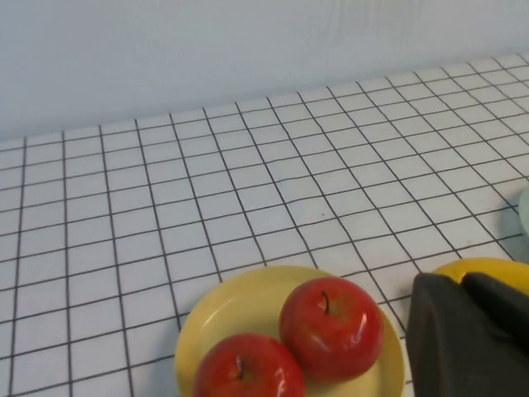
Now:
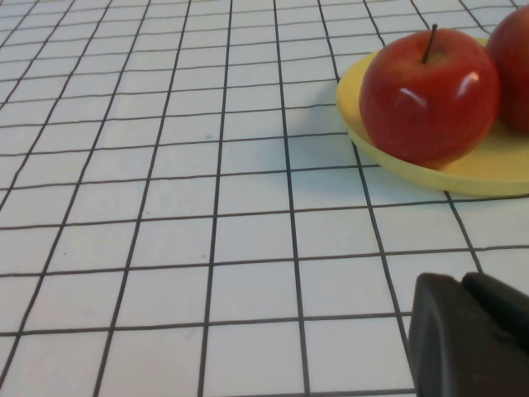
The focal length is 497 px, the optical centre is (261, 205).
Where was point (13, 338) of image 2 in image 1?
out of view
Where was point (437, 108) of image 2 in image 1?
out of view
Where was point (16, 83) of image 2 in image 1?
out of view
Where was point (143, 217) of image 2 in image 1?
out of view
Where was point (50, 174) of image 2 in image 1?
out of view
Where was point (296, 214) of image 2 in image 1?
out of view
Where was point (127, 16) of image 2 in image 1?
out of view
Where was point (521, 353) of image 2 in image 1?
on the gripper
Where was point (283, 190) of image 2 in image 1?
out of view
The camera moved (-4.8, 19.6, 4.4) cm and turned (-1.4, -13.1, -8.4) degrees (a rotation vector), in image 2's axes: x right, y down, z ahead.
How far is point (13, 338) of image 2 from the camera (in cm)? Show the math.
Match in image 1: out of view, so can't triangulate
Estimated depth: about 26.0 cm
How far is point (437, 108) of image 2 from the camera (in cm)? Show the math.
Match in image 1: out of view, so can't triangulate
Estimated depth: about 28.0 cm
